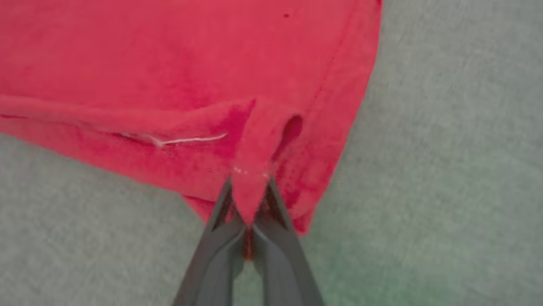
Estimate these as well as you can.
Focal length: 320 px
Compare the spot at pixel (469,177) with the spot at pixel (394,7): which one is closer to the camera?
spot at pixel (469,177)

Work out how far the spot at pixel (394,7) is from the spot at pixel (469,177). [millimeters] Just the number.
90

Estimate the true distance between the spot at pixel (323,215) and the spot at pixel (311,216). [millimeters] Just the number.
5

Compute the norm of the vector from the spot at pixel (412,226) to the spot at pixel (388,98). [millimeters] Just the number.
54

How much distance separates the camera from the spot at pixel (311,216)? [millimeters] Just the number.
126

distance camera the spot at pixel (50,124)
[millimeters] Just the number.
134

What's the camera's distance to the spot at pixel (323,215)? [millimeters] Just the number.
127

Distance of the spot at pixel (412,226) from the lens? [millimeters] Just the number.
126

